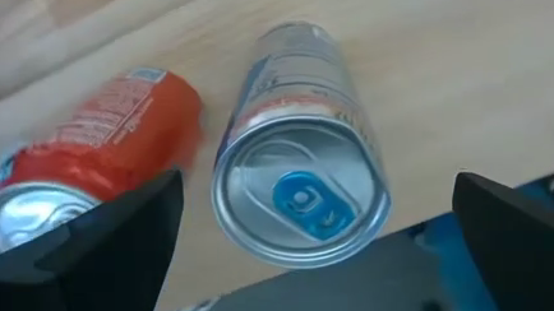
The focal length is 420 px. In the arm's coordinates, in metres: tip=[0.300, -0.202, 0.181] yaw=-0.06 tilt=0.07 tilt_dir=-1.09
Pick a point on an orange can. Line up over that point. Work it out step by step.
Orange can: at (61, 184)
Where the gripper would land: (317, 176)
Error right in the image ≈ -0.080 m
Error up in the image ≈ -0.010 m
Image right, in the arm's axes = (cos(yaw), sin(yaw)) = (cos(-0.06), sin(-0.06)) = (0.998, -0.060)
Image up, in the arm's axes = (-sin(yaw), cos(yaw)) = (0.060, 0.998)
Move = error right * image right + error up * image up = -0.080 * (0.998, -0.060) + (-0.010) * (0.060, 0.998) = (-0.080, -0.005) m
Target = tip + move = (0.300, -0.202) + (-0.080, -0.005) = (0.220, -0.207) m
Distance to move = sqrt((-0.080)^2 + (-0.005)^2) = 0.080 m
Lined up before moving (within 0.02 m)? 0.080 >= 0.02, so no
